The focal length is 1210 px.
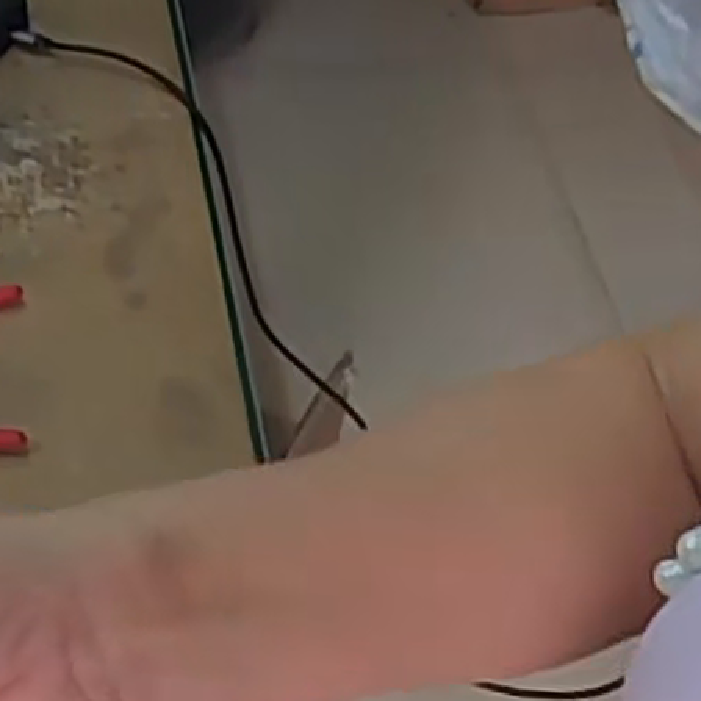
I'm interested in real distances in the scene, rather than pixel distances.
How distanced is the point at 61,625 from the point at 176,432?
0.45 metres

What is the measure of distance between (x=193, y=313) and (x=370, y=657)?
0.47m

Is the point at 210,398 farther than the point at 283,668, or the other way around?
the point at 210,398

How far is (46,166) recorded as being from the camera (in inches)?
33.37

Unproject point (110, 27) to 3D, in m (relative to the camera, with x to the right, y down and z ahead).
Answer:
(-0.196, -0.265, 0.970)

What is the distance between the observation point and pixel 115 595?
259 millimetres

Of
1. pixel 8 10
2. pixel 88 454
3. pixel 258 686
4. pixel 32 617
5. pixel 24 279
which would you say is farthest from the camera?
pixel 8 10

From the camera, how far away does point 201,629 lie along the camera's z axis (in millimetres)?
272

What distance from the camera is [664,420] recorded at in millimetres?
367

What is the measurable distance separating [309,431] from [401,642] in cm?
68.0

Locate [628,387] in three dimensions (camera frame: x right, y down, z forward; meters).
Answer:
(0.082, 0.011, 0.375)

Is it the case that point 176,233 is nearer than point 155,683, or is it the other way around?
point 155,683

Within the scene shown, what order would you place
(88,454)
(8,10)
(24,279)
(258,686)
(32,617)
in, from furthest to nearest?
(8,10), (24,279), (88,454), (258,686), (32,617)

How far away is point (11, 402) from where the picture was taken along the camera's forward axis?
686mm

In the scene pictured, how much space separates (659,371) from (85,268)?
48.4 cm

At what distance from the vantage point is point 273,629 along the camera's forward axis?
283mm

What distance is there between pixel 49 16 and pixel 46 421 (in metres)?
0.44

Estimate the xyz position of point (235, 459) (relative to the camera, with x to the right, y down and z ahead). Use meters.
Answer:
(-0.067, 0.063, 0.707)

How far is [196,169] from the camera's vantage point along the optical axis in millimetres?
843

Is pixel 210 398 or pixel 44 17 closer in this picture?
pixel 210 398

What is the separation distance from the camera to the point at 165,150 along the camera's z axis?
0.86 metres

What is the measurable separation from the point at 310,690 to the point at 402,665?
2.5 centimetres

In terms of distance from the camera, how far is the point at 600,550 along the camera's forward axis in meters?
0.34
